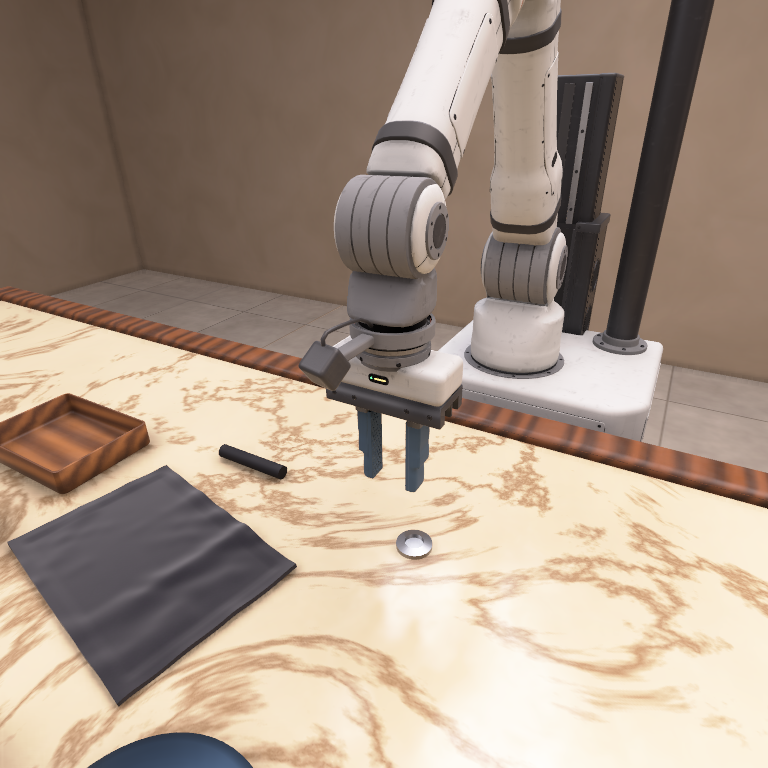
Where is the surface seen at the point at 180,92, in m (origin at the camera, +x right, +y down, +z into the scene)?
(-1.341, -1.921, 3.441)

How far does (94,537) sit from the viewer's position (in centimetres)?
56.1

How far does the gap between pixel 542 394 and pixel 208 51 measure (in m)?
3.444

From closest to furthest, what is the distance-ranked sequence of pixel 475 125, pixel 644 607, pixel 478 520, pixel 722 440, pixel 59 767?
pixel 59 767
pixel 644 607
pixel 478 520
pixel 722 440
pixel 475 125

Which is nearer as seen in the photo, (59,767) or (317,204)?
(59,767)

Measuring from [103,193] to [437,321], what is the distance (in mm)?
2778

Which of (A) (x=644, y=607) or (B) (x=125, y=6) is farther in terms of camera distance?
(B) (x=125, y=6)

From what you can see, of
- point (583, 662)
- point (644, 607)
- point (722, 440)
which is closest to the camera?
point (583, 662)

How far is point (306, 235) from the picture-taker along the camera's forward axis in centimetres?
341.6

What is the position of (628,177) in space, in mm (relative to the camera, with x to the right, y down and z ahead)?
(1118, -944, 2387)

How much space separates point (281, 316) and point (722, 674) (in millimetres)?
3132

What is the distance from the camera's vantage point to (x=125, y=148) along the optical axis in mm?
3907

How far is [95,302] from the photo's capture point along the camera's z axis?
3636mm

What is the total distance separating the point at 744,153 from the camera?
2150mm

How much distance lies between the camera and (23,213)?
3.513 metres

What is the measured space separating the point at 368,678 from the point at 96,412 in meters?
0.568

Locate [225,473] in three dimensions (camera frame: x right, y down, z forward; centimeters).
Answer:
(-20.1, 11.4, 66.3)

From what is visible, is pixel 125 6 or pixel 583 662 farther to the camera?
pixel 125 6

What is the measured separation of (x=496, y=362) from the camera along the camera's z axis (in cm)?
82.9

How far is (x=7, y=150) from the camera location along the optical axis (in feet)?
11.000

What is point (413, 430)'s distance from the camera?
44.7 centimetres

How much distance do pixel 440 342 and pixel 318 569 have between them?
2.475 m

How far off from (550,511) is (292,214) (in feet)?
10.411
